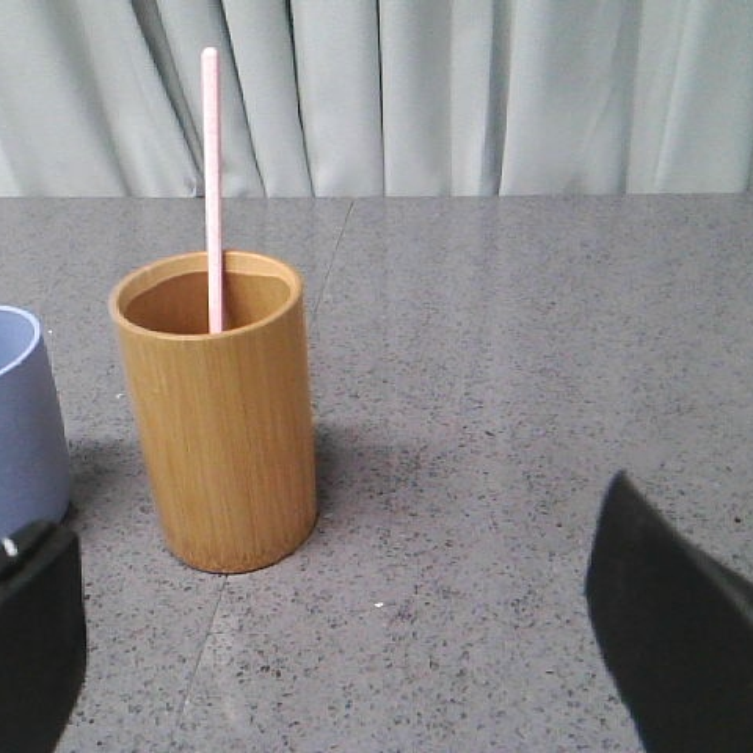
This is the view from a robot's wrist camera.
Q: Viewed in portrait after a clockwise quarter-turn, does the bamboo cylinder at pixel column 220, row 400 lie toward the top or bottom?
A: top
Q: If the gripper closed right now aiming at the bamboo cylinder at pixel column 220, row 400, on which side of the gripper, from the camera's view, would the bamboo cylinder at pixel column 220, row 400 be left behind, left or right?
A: left
